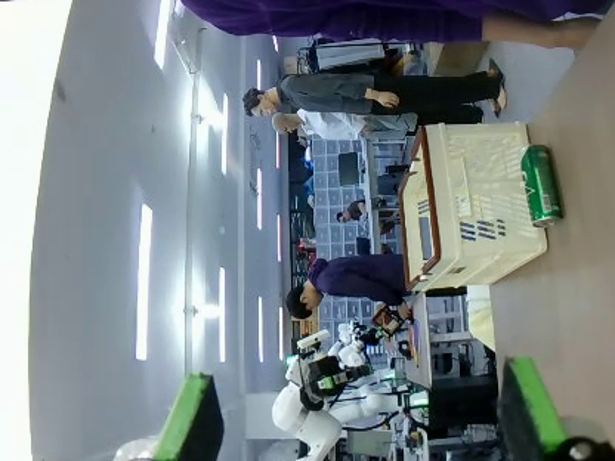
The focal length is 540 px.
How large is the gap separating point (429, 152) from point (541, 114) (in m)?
0.212

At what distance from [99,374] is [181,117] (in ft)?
6.056

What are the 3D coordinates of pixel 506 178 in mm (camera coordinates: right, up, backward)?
(353, 91, -902)

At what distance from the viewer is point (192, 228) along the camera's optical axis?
3.636 meters

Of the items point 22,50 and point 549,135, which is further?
point 22,50

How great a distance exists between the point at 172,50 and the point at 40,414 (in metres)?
2.461

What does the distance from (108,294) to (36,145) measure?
2.800ft

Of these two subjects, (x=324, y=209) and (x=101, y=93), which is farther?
(x=324, y=209)

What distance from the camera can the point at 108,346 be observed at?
2.539 meters

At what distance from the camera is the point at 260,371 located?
4871mm

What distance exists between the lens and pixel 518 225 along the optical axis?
0.881m

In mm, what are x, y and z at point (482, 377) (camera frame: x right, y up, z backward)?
(971, -828, -2800)

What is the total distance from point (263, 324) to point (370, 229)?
4.463 feet

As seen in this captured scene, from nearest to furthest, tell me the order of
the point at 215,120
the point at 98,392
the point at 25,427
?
the point at 25,427
the point at 98,392
the point at 215,120

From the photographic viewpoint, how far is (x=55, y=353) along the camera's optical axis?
2.100 metres

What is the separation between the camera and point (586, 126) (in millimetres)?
685

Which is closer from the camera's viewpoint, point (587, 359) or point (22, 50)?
point (587, 359)

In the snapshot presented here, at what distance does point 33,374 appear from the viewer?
1.944 meters

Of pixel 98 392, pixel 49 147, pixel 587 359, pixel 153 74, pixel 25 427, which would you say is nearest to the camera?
pixel 587 359

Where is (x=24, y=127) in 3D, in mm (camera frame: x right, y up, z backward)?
(-1269, 446, -2129)

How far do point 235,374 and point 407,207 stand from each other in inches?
129.29

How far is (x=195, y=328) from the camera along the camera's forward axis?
355.5cm

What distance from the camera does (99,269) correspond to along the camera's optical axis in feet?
8.244
